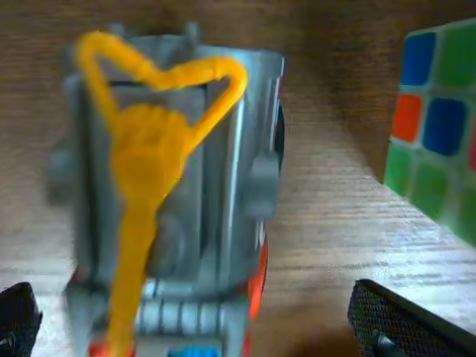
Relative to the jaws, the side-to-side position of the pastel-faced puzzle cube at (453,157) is 7 cm to the right.
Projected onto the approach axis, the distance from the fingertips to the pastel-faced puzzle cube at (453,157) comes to 1 cm.
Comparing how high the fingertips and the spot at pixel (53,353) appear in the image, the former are higher.
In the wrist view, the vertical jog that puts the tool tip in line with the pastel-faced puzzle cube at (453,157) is 4 cm up.
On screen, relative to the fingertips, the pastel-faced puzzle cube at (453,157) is higher.
